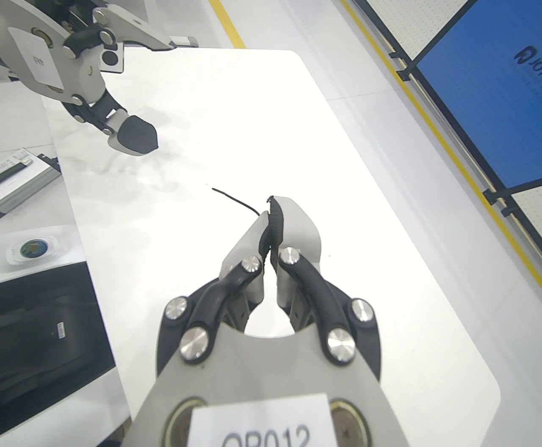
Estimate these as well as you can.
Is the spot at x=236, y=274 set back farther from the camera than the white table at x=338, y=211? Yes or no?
no
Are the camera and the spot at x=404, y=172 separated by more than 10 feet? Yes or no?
no
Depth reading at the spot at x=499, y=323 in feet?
4.4 feet
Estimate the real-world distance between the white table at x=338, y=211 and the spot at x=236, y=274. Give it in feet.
1.2 feet
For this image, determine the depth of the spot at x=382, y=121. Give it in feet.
5.5 feet
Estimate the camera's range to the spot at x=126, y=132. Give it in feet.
0.7 feet
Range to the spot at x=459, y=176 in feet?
5.5 feet
